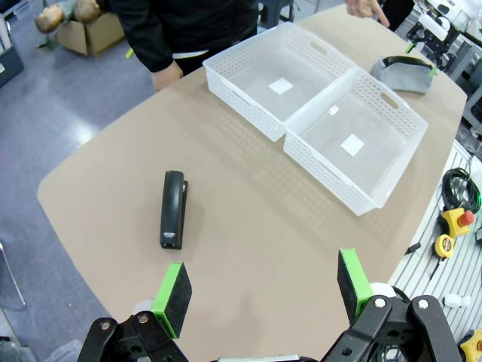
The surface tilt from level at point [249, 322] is 0°.
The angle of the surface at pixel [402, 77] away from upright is 10°.
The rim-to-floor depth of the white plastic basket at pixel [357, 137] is 71 millimetres.
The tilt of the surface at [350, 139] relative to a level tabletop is 0°.
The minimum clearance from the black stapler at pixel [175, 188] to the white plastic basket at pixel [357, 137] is 182 millimetres.
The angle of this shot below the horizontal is 63°.
